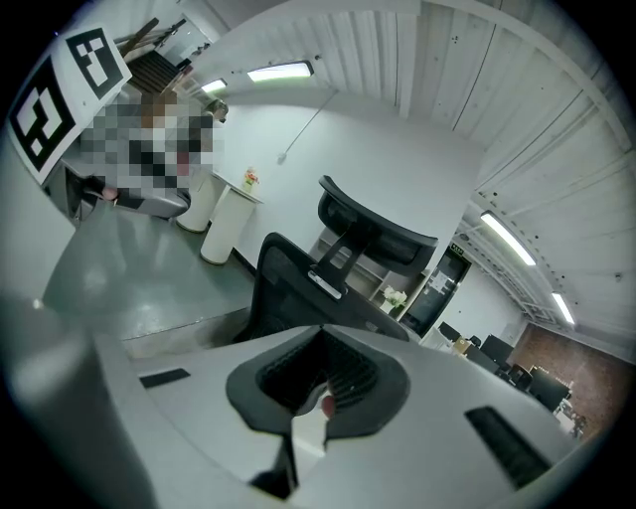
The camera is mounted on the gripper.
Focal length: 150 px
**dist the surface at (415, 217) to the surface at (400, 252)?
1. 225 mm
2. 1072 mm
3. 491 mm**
2

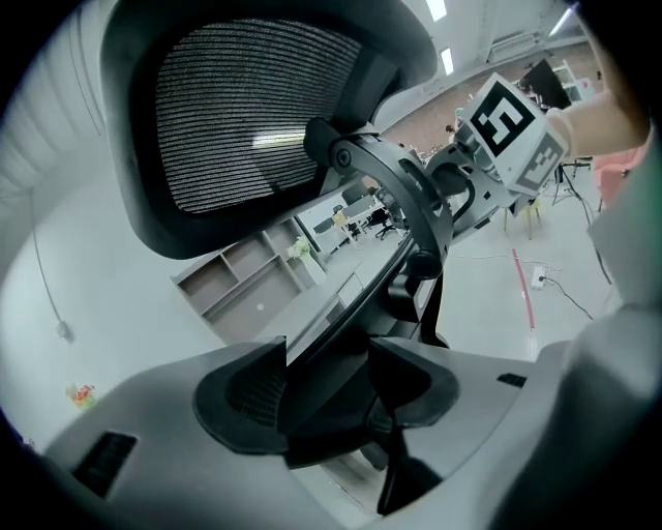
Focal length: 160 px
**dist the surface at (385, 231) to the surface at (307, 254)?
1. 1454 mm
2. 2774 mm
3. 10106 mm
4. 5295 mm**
2

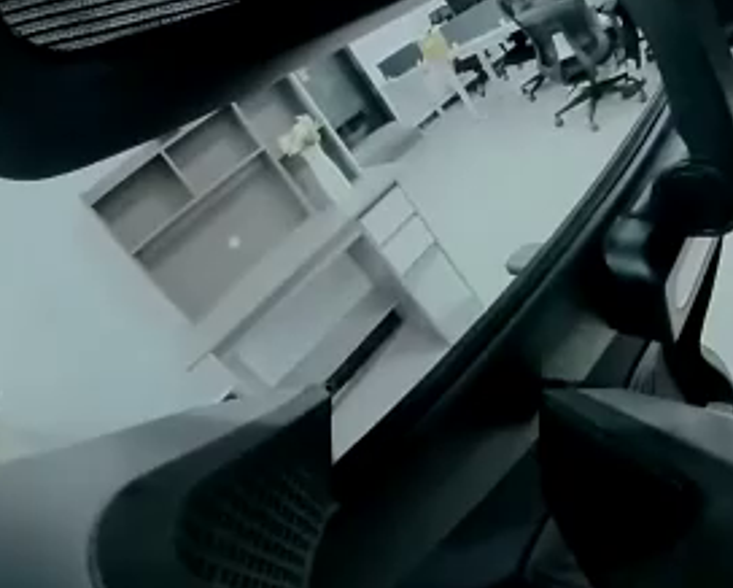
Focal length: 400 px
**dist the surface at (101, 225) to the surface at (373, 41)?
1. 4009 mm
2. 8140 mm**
1

